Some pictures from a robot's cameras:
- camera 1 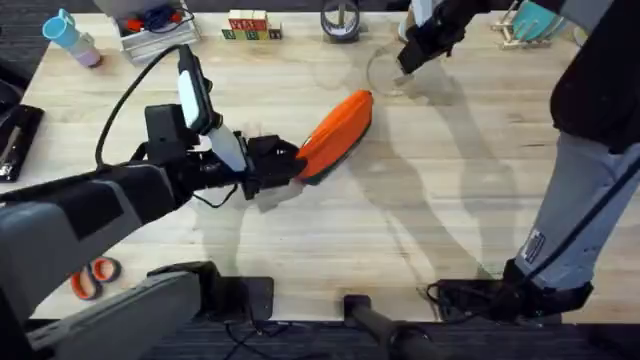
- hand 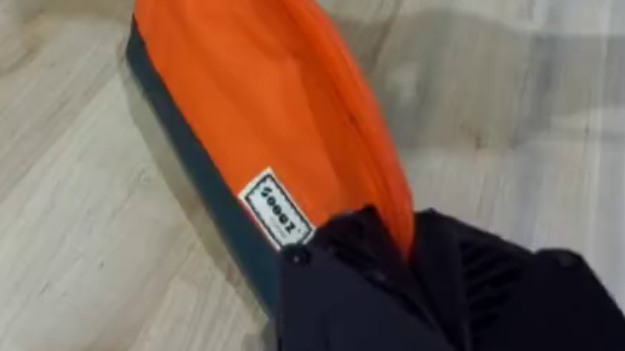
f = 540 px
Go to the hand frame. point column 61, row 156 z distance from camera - 267 mm
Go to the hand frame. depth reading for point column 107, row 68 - 306 mm
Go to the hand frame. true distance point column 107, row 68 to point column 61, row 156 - 66 mm
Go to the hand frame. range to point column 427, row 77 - 351 mm
